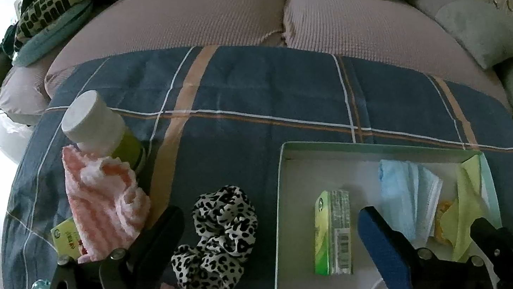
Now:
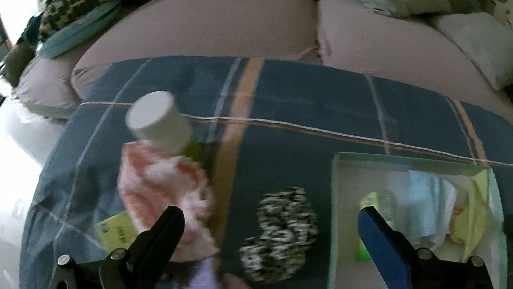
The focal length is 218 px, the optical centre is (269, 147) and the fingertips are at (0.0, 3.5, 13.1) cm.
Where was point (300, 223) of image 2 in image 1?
[236, 229]
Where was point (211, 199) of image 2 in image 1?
[138, 202]
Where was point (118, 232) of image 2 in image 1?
[68, 238]
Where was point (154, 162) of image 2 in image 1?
[85, 164]
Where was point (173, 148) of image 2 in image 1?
[101, 149]
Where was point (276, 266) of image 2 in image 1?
[210, 278]
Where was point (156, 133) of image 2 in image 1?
[83, 134]
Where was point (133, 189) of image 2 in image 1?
[75, 194]
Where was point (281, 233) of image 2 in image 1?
[214, 241]
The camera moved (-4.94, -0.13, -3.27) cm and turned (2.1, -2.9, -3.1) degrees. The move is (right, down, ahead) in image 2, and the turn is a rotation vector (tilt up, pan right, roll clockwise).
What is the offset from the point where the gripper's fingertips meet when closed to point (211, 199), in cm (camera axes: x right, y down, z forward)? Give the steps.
In image 1: (138, 202)
Lens distortion: too large to triangulate
Depth ≈ 19.1 cm
Right of the camera ≈ -5.3 cm
Down from the camera ≈ 4.7 cm
Offset = (right, down, depth) − fingertips = (-5.3, 4.7, 19.1) − (0.0, 3.5, 13.1) = (-5.3, 1.2, 6.0) cm
Between the fingers? no
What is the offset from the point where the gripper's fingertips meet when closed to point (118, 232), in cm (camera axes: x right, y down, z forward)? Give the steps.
In image 1: (68, 238)
Lens distortion: too large to triangulate
Depth ≈ 17.8 cm
Right of the camera ≈ -16.1 cm
Down from the camera ≈ 9.0 cm
Offset = (right, down, depth) − fingertips = (-16.1, 9.0, 17.8) − (0.0, 3.5, 13.1) = (-16.1, 5.5, 4.7) cm
Between the fingers? no
